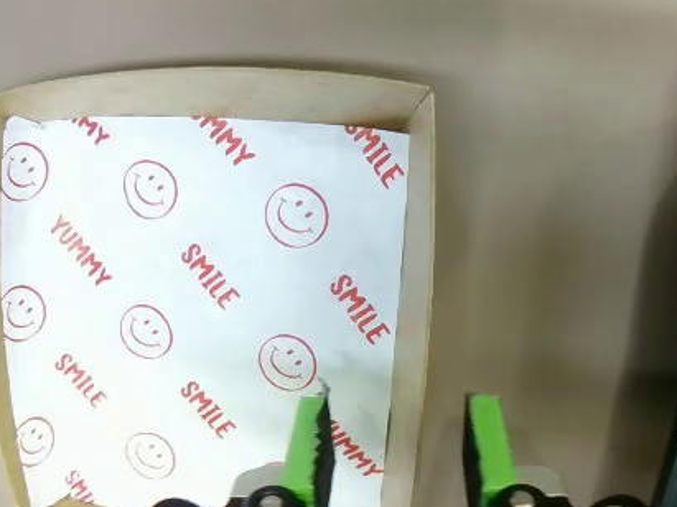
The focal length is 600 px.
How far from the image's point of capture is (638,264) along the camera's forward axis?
14.9 centimetres

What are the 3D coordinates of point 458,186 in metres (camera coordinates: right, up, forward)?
(0.031, 0.018, 0.154)

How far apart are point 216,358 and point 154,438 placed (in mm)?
39

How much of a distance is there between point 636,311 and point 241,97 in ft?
0.398

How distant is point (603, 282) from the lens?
0.498 feet

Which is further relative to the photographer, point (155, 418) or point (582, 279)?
point (155, 418)

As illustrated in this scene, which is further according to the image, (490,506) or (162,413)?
(162,413)

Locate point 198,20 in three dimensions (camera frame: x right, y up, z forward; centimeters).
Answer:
(-4.0, 6.5, 15.6)

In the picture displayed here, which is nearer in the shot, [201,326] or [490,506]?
[490,506]

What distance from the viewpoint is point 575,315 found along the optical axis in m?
0.155

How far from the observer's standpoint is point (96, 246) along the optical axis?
17.2 centimetres

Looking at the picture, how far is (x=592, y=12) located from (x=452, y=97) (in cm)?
4.4

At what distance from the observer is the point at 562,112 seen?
14.4cm

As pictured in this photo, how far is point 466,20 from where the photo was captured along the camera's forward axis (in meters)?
0.144

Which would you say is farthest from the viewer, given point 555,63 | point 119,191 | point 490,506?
point 119,191

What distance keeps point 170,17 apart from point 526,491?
0.149 meters

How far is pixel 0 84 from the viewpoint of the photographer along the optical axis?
0.562ft

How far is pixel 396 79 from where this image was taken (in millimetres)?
150

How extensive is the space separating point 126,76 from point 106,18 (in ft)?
0.108

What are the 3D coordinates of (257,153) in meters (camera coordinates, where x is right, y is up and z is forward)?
(-0.022, 0.027, 0.158)

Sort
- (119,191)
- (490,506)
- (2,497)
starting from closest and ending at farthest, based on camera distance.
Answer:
(490,506)
(119,191)
(2,497)

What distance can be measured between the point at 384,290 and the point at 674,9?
11.1cm

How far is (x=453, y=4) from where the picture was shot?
14.3cm
